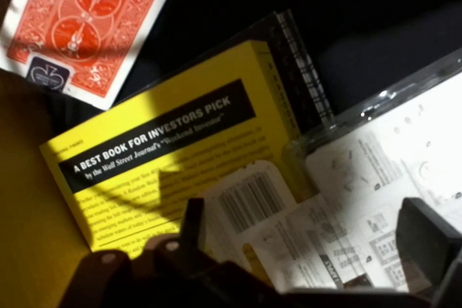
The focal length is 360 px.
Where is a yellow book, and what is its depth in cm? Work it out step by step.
Location: (141, 187)
Edge pixels: (67, 202), (290, 107)
Span in pixels = sqrt((290 - 67)**2 + (202 - 107)**2) = 242 px
Physical span ~ 13.9 cm
Depth = focal length * physical span / span in pixels = 360 * 13.9 / 242 = 20.7 cm
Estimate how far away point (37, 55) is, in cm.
20.0
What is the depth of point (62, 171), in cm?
20.7
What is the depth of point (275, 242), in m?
0.18
